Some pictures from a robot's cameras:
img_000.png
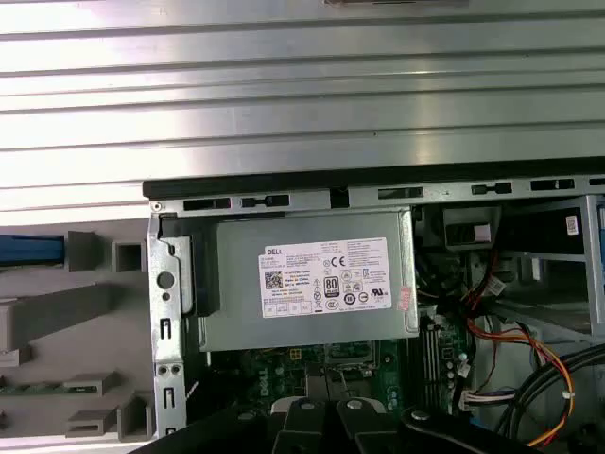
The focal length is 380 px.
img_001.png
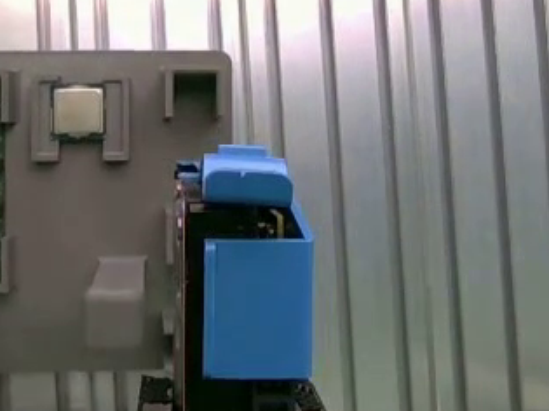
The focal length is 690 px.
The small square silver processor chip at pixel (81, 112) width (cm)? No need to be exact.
~3 cm.
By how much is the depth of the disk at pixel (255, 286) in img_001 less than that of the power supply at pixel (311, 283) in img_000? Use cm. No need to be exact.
10 cm.
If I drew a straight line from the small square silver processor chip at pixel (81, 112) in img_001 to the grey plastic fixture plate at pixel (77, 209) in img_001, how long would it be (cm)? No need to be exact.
~7 cm.
